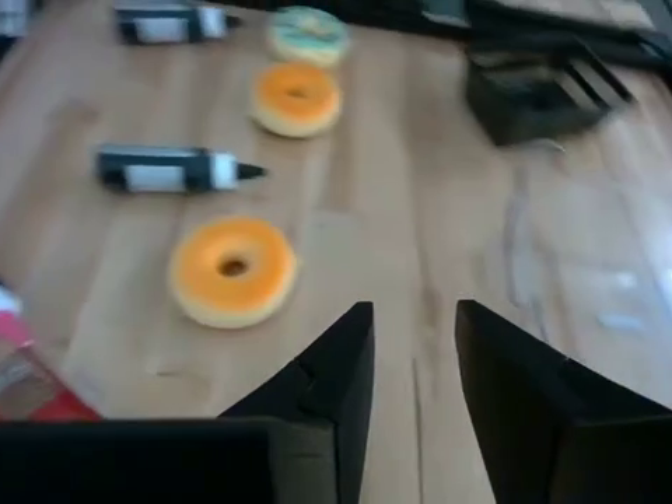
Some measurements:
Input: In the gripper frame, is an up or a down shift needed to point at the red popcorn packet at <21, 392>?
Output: Move down.
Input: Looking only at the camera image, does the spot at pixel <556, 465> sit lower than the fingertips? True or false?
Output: True.
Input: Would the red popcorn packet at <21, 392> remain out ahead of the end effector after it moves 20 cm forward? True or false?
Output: False.
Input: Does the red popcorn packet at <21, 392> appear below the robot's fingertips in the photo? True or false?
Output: True.
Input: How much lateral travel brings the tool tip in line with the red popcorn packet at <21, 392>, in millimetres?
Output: Probably 208 mm to the left.
